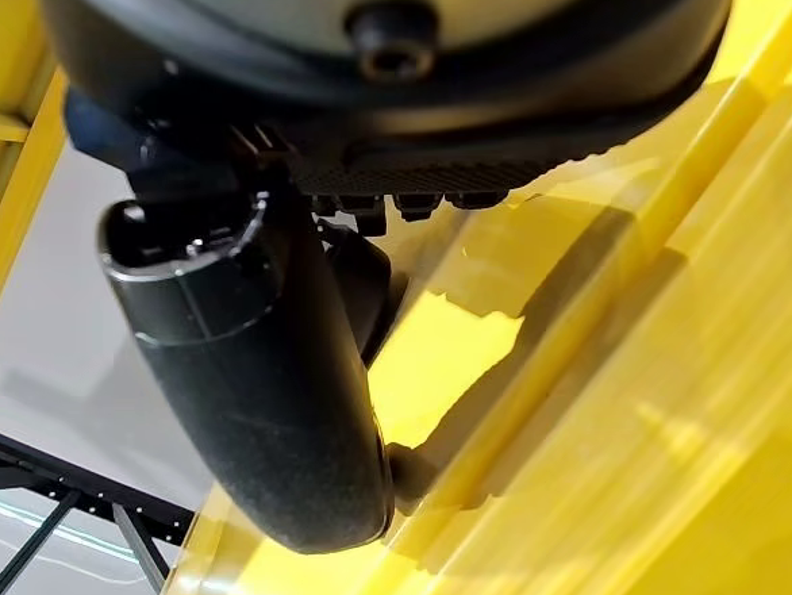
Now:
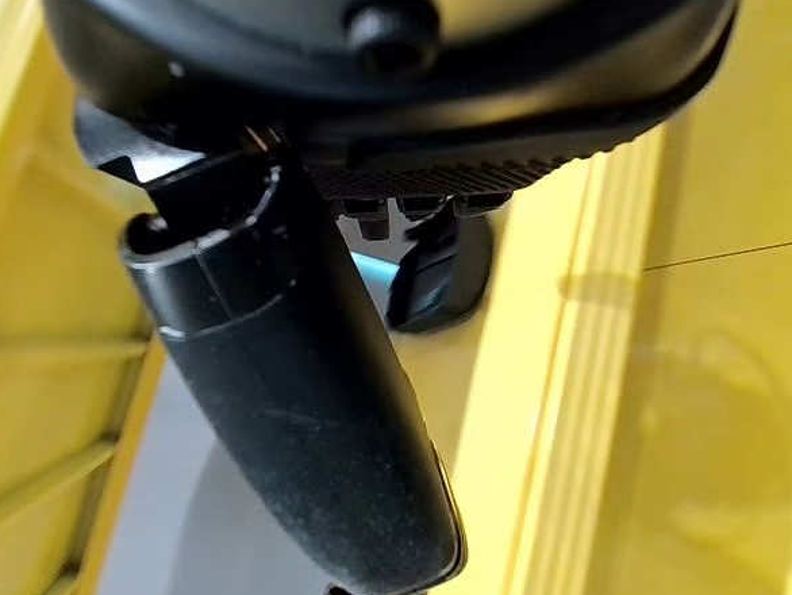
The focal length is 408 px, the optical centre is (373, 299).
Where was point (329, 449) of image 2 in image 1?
on the gripper
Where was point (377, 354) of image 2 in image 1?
on the gripper
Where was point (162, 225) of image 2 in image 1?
on the gripper
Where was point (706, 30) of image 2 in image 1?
on the gripper
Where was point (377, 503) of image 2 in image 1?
on the gripper
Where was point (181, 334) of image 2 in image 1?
on the gripper
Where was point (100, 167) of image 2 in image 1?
on the gripper
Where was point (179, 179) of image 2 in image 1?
on the gripper
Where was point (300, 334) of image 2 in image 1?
on the gripper
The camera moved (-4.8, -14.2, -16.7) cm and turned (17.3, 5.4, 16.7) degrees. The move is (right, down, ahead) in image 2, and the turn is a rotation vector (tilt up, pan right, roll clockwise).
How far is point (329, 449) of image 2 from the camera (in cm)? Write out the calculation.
In image 1: it moves with the camera, so can't triangulate
Depth ≈ 6.5 cm
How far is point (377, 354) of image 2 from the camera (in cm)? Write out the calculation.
In image 1: it moves with the camera, so can't triangulate
Depth ≈ 6.8 cm
